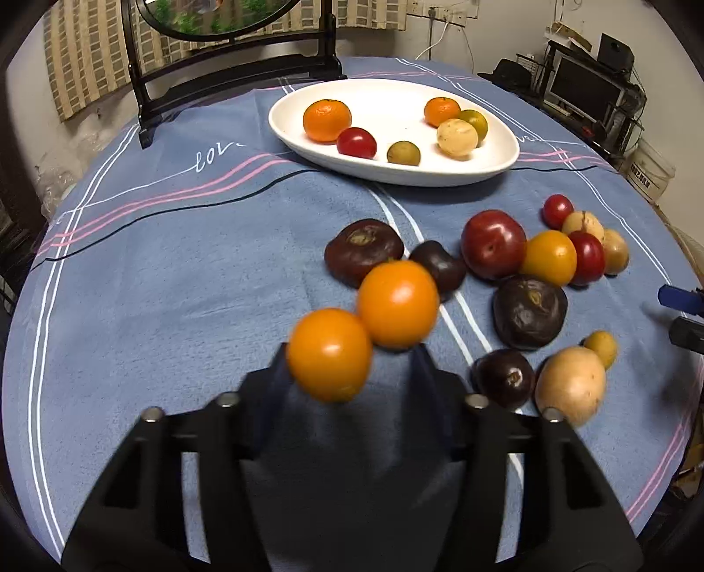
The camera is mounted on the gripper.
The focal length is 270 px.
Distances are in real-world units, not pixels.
<question>How far is point (489, 204) from point (348, 104)?</question>
<answer>They're about 21.4 cm apart.</answer>
<question>Taking depth into account, what's the distance between point (411, 196) and point (462, 337)?</question>
<answer>Around 11.2 cm.</answer>
<question>In this image, is point (274, 285) over 30 cm away from the camera? (Y/N)</question>
<answer>N.</answer>
<question>Point (417, 136) is how far from the camera?</question>
<answer>Looks like 24.9 cm.</answer>
<question>Check if point (370, 510) is closer to camera than point (462, 337). (Y/N)</question>
<answer>Y.</answer>
<question>Is point (411, 196) in front of point (348, 104), as seen from the camera? (Y/N)</question>
<answer>Y.</answer>
<question>Give the depth of point (489, 204) relative to the camera.</question>
<answer>19.5 cm, roughly.</answer>
